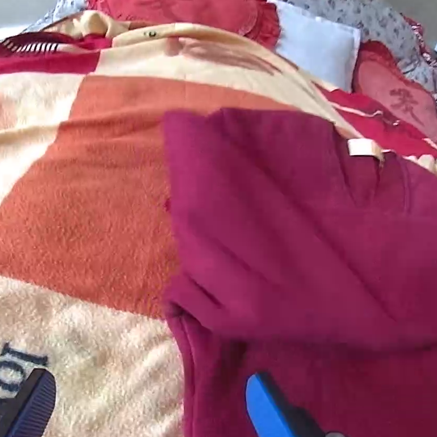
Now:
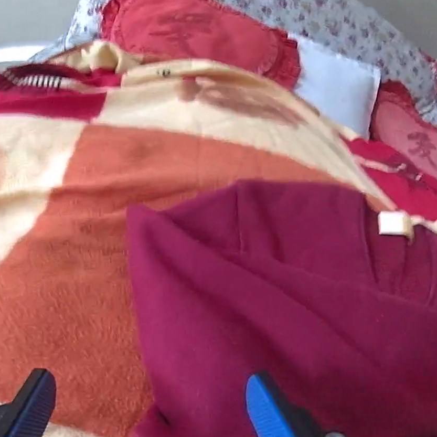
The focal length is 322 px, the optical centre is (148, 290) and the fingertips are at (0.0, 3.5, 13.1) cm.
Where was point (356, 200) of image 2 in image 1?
[327, 127]
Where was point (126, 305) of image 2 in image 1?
[129, 203]
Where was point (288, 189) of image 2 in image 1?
[265, 116]
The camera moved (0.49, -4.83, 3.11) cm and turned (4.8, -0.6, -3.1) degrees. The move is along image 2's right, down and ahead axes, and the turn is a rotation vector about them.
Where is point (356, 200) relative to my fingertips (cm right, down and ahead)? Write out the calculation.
Same point in image 1: (327, 127)
Lens distortion: too large to triangulate
Estimated depth ≈ 20.9 cm
Right of the camera ≈ 16.4 cm
Down from the camera ≈ -7.1 cm
From the fingertips = (right, down, depth) − fingertips = (16.4, -7.1, 20.9) − (0.0, 3.5, 13.1) = (16.4, -10.6, 7.8) cm
Between the fingers? no
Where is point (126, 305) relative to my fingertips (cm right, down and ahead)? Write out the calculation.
Same point in image 1: (129, 203)
Lens distortion: small
Without the rotation = (129, 203) rotated by (-4.8, 0.6, 3.1) degrees = (137, 231)
Disparity in y = 231 − 305 = -74 px
Pixels from centre = 231 − 290 = -59 px
Depth = (focal length × move down − pixels from centre × move ahead) / disparity = (322 × (-4.83) − (-59) × 3.11) / (-74) = (-1555.26 − (-183.49)) / (-74) = -1371.77 / (-74) = 18.5 cm
Right of the camera = (x − centre x) × depth / focal length = (126 − 148) × 18.5 / 322 = -1.3 cm
Down from the camera = (y − centre y) × depth / focal length = (305 − 290) × 18.5 / 322 = 0.9 cm
From the fingertips = (right, down, depth) − fingertips = (-1.3, 0.9, 18.5) − (0.0, 3.5, 13.1) = (-1.3, -2.6, 5.4) cm
Between the fingers? no
